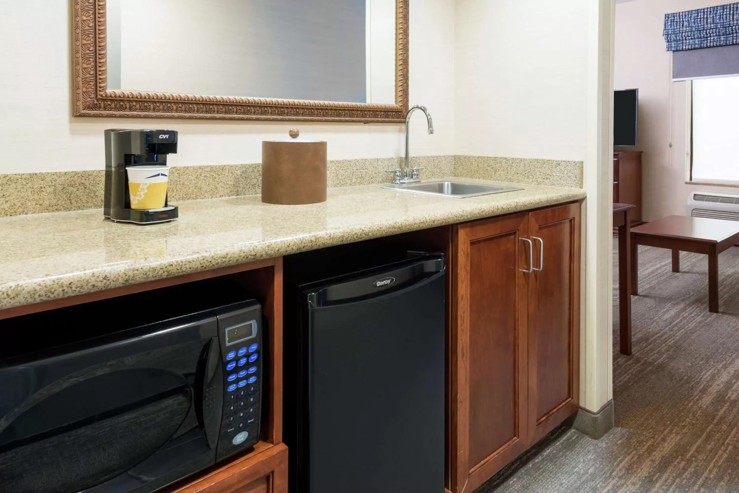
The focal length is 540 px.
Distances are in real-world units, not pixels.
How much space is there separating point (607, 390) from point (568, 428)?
7.9 inches

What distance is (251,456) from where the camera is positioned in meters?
1.05

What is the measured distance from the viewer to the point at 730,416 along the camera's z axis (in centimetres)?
207

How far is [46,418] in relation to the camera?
0.78 meters

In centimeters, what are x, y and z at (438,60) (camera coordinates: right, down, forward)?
(28, -76, 221)

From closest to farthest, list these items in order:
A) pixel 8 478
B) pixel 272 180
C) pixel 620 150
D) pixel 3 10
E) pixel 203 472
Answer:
pixel 8 478, pixel 203 472, pixel 3 10, pixel 272 180, pixel 620 150

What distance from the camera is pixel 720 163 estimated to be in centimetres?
551

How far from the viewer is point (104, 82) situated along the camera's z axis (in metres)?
1.36

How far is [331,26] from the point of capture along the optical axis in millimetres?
1874

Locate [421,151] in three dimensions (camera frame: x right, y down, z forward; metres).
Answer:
(0.21, -0.39, 2.21)

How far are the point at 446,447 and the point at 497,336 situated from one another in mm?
348

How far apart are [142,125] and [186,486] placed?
37.5 inches

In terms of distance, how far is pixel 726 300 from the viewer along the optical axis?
3498 mm

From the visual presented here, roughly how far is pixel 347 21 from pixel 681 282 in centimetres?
322

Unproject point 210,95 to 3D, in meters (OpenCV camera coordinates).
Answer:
(-0.46, -0.44, 1.58)

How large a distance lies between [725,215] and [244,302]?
563 centimetres

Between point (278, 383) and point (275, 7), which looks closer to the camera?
point (278, 383)

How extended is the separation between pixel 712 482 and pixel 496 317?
0.86 metres

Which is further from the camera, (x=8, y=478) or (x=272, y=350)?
(x=272, y=350)

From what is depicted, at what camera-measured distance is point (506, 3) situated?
2.04 metres

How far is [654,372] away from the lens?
2.47 meters

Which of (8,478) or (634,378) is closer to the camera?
(8,478)

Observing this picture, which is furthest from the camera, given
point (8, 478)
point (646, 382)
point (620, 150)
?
point (620, 150)
